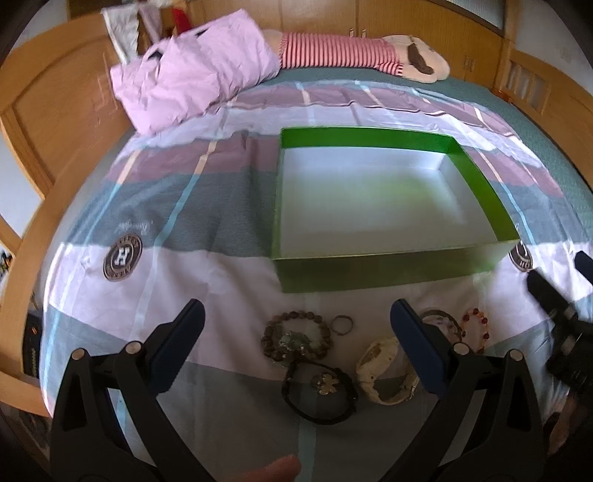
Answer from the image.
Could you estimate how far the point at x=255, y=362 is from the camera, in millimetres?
About 191 mm from the camera.
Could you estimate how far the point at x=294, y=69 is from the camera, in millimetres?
About 759 mm from the camera.
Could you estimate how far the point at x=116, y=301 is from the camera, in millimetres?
About 225 mm from the camera.
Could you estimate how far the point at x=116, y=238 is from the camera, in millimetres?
About 288 mm from the camera.
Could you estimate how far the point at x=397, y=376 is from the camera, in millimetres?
About 173 mm from the camera.
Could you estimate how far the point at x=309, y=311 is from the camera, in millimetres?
About 220 mm from the camera.
